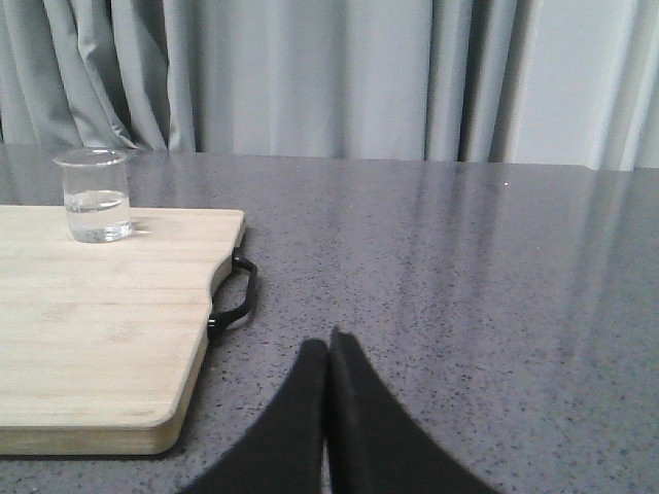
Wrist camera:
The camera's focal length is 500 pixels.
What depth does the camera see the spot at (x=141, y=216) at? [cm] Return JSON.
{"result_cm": 44.0}

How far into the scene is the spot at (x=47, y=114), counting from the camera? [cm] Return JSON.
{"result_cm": 74.1}

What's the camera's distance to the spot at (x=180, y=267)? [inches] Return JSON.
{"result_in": 13.6}

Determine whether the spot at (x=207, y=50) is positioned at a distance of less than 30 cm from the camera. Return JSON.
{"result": false}

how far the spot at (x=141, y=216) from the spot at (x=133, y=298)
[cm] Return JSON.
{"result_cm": 15.7}

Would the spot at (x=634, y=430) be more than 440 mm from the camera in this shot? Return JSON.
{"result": false}

